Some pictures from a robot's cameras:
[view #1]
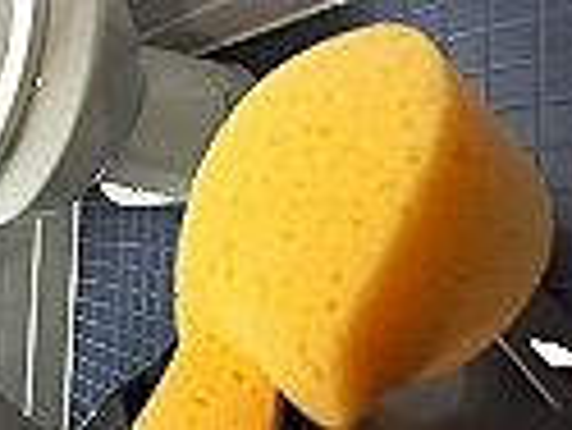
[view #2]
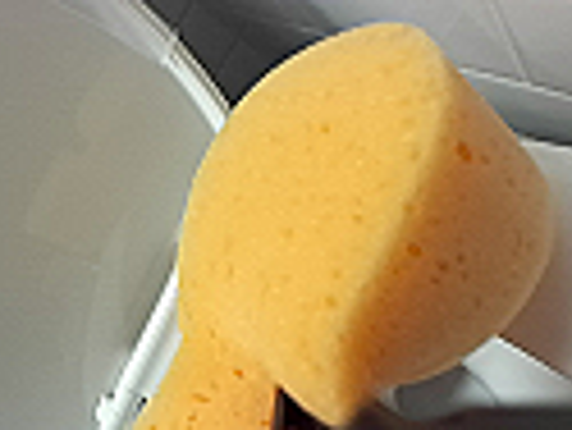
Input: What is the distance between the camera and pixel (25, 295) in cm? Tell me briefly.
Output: 25.7 centimeters from the camera.
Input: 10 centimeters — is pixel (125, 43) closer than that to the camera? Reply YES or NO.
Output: NO.
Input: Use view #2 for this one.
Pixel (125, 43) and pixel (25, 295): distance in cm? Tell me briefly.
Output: About 18.1 centimeters.
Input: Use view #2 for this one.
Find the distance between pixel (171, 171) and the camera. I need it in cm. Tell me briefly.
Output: Roughly 28.0 centimeters from the viewpoint.
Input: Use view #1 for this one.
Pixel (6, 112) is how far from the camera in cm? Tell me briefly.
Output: 34.9 centimeters.
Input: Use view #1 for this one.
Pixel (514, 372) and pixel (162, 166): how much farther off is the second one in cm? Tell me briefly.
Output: Approximately 36.8 centimeters.
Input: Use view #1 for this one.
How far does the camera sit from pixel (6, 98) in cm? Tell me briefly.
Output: Around 35.0 centimeters.
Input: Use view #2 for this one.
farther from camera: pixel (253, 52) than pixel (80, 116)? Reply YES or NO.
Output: YES.
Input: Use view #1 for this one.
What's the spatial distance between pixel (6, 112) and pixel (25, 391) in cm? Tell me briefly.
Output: Looks like 94.6 centimeters.
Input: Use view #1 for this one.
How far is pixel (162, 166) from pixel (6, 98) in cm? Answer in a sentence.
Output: The distance is about 28.1 centimeters.
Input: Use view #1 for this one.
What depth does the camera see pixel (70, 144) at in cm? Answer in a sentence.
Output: It's about 40.0 centimeters away.
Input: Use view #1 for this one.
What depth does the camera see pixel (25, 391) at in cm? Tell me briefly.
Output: Looks like 98.0 centimeters.
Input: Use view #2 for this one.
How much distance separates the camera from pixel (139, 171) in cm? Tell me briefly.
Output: 27.0 centimeters or so.
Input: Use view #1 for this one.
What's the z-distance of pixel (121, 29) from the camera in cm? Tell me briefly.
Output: Roughly 41.5 centimeters.
